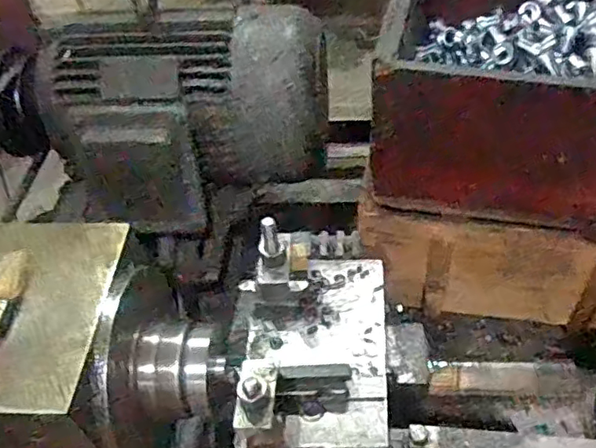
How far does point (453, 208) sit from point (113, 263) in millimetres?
339

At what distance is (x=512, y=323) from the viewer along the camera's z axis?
0.712 m

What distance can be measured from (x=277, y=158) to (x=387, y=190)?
12.8 centimetres

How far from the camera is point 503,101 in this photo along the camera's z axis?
0.519 m

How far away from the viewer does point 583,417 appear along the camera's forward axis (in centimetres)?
51.3

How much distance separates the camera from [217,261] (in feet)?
2.337

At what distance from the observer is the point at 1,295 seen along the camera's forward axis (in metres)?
0.406

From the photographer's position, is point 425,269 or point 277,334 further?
point 425,269

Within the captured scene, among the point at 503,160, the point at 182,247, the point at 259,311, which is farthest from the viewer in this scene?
the point at 182,247

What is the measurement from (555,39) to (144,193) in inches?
16.94

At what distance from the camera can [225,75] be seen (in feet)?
2.138

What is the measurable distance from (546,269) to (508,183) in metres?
0.127

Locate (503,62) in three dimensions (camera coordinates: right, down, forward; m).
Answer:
(0.205, -0.158, 0.615)

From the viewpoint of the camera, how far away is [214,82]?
0.650 metres

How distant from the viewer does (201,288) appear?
69.6 centimetres

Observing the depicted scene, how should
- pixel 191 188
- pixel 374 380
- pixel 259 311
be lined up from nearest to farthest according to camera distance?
pixel 374 380 → pixel 259 311 → pixel 191 188

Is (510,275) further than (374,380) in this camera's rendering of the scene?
Yes

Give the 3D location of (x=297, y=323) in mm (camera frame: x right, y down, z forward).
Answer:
(0, 84, 498)

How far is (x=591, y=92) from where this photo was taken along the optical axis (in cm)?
48.5

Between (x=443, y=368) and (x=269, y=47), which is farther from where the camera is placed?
(x=269, y=47)

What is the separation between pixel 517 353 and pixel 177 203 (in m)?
0.413

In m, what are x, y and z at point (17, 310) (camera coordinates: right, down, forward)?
(-0.183, 0.058, 0.403)

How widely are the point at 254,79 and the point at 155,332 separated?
30.7 cm
